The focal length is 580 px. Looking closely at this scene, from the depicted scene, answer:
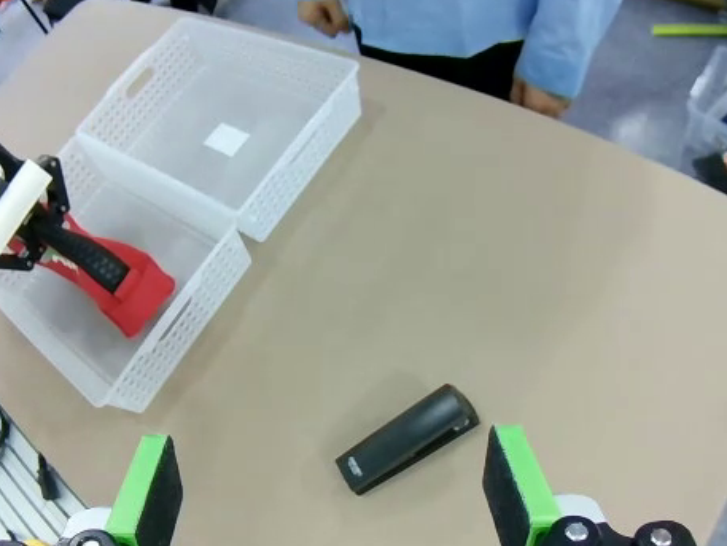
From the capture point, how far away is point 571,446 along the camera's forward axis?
44.5cm

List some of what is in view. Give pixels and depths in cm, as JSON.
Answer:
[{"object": "black stapler", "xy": [406, 438], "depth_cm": 42.7}]

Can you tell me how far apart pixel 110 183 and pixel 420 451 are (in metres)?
0.501

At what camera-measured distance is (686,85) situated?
5.542ft

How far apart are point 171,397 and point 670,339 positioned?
1.547 ft

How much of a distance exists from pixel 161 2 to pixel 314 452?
98.73 inches

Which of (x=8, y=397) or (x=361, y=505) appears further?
(x=8, y=397)

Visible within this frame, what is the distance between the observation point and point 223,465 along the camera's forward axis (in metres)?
0.495

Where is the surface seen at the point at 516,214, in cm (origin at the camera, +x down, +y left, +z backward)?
(-5.7, -14.9, -55.0)

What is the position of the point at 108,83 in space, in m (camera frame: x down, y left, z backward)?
(-0.289, 0.380, -0.783)

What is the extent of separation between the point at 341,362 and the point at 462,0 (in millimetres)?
439

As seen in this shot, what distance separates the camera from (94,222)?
2.146ft

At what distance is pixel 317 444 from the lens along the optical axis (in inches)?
19.25

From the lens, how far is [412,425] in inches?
16.83

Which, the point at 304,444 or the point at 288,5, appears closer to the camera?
the point at 304,444

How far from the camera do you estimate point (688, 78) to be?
1.700m

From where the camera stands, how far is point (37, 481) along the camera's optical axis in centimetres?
64.1

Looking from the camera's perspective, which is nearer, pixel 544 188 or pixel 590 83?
pixel 544 188
